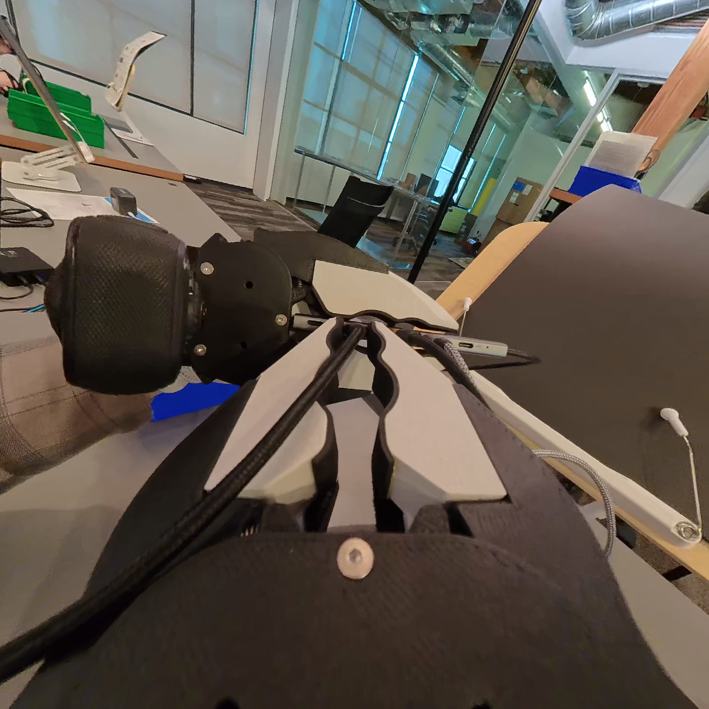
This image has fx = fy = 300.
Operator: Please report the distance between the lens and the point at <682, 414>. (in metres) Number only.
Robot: 0.248
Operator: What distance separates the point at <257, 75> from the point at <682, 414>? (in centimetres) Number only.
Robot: 566.9
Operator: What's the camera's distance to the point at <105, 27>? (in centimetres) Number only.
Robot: 311.3
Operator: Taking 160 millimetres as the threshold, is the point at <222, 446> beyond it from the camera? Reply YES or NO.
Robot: NO
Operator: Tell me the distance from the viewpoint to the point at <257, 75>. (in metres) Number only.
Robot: 4.075
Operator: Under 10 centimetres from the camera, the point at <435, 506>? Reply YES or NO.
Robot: YES
